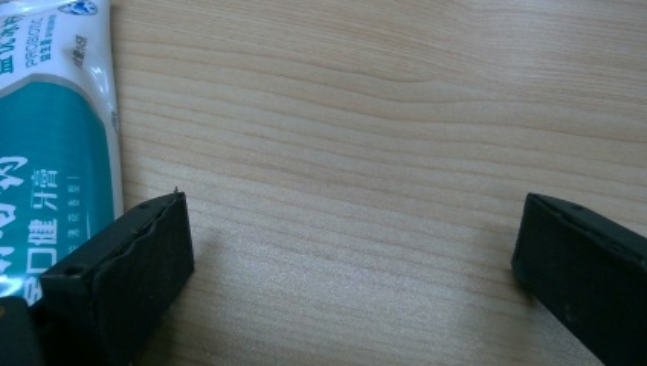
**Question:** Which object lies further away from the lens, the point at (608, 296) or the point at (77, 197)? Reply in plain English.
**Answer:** In this photo, of the point at (608, 296) and the point at (77, 197), the more distant one is the point at (77, 197).

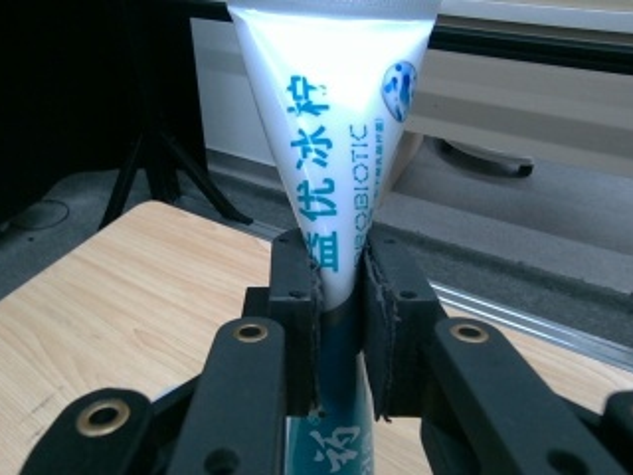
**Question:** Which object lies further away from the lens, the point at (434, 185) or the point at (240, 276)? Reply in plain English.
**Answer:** In this photo, of the point at (434, 185) and the point at (240, 276), the more distant one is the point at (434, 185).

